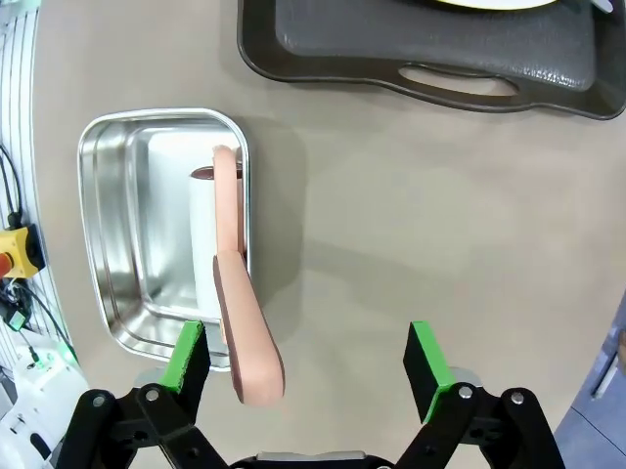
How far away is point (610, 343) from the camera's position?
1.081m

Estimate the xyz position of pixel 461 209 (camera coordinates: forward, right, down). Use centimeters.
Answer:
(25.2, 11.1, -2.3)

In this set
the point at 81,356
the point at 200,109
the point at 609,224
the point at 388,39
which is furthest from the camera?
the point at 81,356

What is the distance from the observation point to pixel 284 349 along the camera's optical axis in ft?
1.009

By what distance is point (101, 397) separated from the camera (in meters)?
0.087

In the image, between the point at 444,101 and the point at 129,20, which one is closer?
the point at 444,101

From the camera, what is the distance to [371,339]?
0.297m

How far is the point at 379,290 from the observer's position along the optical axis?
280mm

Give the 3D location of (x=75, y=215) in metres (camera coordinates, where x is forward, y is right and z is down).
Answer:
(0.283, -0.226, -0.023)

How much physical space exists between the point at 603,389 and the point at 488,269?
163.2 centimetres

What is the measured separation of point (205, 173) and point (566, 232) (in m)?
0.287

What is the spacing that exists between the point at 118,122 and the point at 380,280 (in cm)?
23.1

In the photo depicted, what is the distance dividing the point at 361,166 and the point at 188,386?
190mm

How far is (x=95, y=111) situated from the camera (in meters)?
0.249

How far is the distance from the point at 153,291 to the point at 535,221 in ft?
1.095

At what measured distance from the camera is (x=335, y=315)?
291 millimetres

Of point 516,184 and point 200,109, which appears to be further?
point 516,184

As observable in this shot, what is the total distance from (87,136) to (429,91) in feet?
0.736

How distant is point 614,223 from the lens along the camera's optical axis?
23.9 centimetres

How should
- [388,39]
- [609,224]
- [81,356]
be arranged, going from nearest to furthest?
[388,39] → [609,224] → [81,356]

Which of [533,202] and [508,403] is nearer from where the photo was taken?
[508,403]

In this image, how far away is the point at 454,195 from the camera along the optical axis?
0.816ft

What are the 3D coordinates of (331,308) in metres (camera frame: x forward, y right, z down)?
(0.289, 0.014, 0.056)
